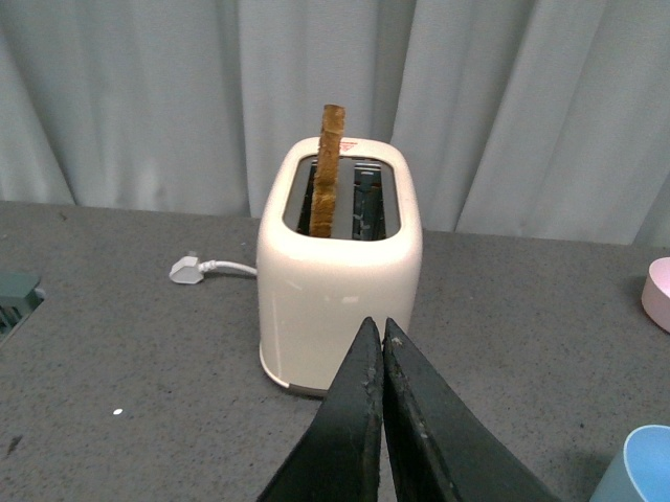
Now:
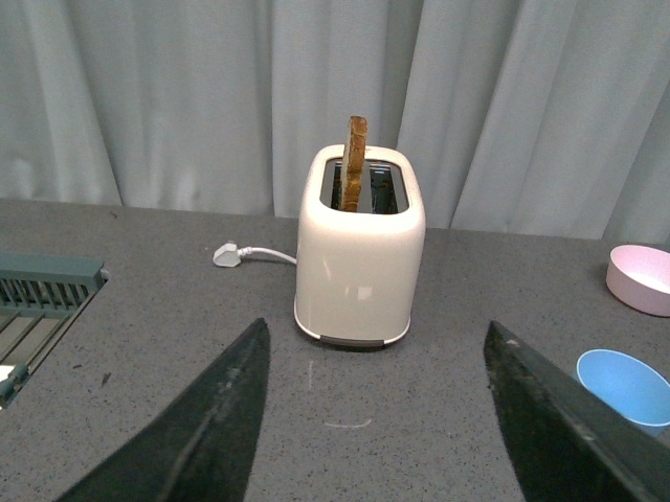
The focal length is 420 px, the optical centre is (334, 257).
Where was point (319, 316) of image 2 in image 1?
[288, 361]
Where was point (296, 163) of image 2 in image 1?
[273, 156]
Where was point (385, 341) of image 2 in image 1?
hidden
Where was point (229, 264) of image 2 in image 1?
[189, 280]
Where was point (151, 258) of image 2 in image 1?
[98, 273]
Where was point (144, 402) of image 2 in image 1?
[59, 479]
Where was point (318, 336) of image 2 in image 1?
[287, 384]
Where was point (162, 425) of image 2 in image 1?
on the gripper
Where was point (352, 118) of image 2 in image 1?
[325, 108]
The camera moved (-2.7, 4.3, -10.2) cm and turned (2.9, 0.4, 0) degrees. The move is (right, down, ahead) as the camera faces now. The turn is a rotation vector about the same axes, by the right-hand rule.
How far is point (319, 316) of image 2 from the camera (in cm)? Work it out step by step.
Match in image 1: (288, 361)
Lens distortion: small
Corrected for the turn = (288, 361) rotated by (-2.9, -0.4, 0) degrees = (284, 384)
Disparity in y = 384 - 316 = 68 px
Pixels from centre = 384 - 257 = 127 px
Depth = (focal length * move down - pixels from centre * move ahead) / disparity = (420 * 4.3 - 127 * (-10.2)) / 68 = (1806 - (-1295.4)) / 68 = 3101.4 / 68 = 45.6 cm
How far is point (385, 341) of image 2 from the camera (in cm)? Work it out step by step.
Match in image 1: hidden, so can't triangulate
Depth: about 47.1 cm
